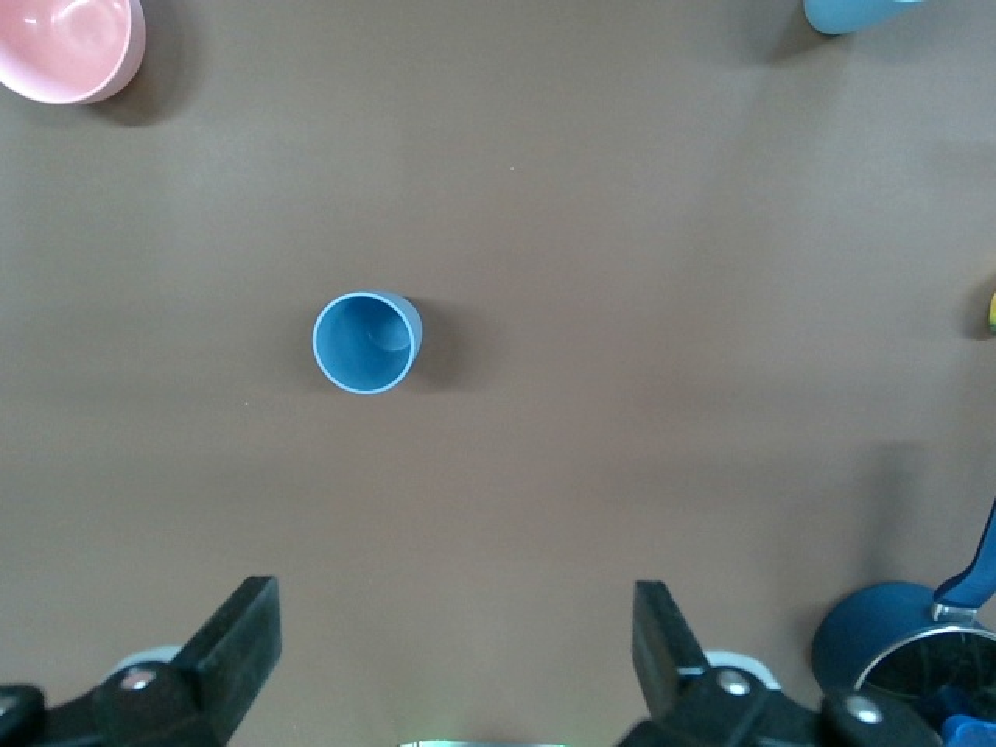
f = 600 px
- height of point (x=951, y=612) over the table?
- Its height is 66 mm.
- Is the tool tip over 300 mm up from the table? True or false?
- True.
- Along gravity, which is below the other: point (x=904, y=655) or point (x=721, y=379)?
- It's point (x=721, y=379).
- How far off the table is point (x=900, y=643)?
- Its height is 84 mm.
